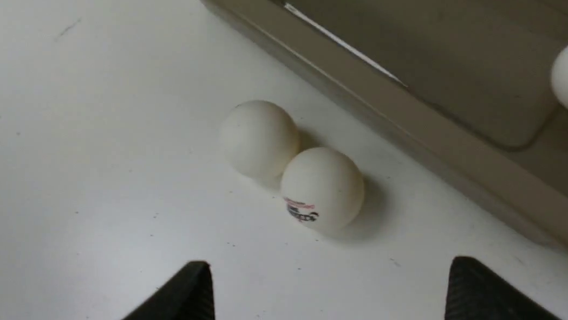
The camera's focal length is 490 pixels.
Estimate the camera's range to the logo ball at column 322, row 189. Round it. 9 inches
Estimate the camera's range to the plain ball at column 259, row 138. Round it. 9 inches
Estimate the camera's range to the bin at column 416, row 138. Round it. 7 inches
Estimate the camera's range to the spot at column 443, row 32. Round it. 12 inches
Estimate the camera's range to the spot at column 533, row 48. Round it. 11 inches
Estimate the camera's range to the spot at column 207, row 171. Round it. 11 inches
